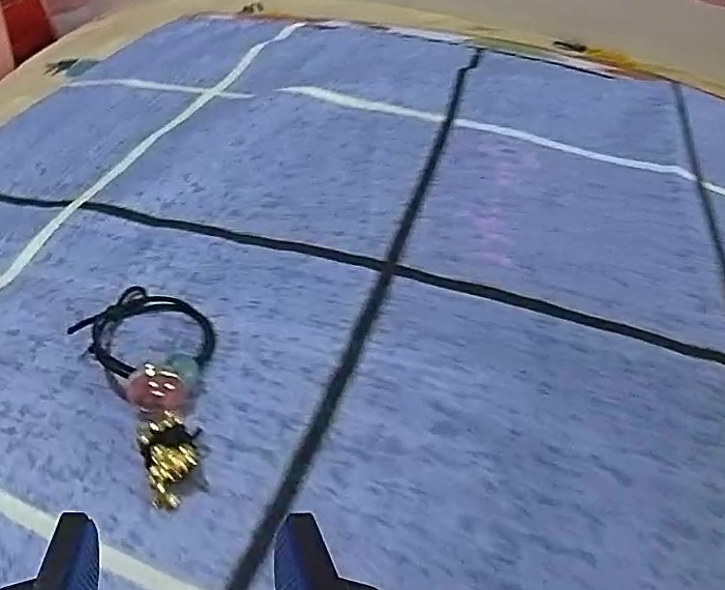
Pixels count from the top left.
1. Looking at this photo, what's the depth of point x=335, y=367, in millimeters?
220 mm
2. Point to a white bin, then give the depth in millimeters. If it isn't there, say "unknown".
unknown
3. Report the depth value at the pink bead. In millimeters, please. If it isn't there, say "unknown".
195 mm
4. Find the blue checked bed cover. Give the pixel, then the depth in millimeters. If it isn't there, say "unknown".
x=497, y=405, 212 mm
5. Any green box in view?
no
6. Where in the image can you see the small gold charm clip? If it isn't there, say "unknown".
x=172, y=467
